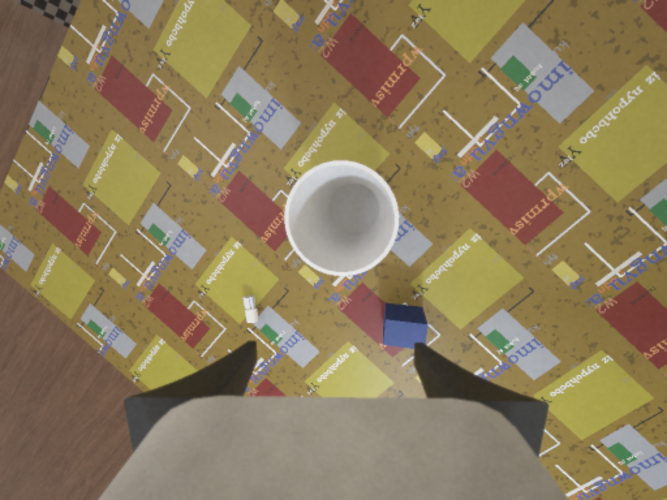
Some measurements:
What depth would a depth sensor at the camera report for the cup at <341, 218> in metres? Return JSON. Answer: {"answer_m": 0.310}
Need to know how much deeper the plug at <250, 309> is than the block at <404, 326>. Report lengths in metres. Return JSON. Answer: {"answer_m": 0.062}
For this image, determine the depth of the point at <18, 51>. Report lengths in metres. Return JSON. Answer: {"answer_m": 1.345}
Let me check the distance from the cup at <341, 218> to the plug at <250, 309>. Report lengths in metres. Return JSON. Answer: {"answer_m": 0.158}
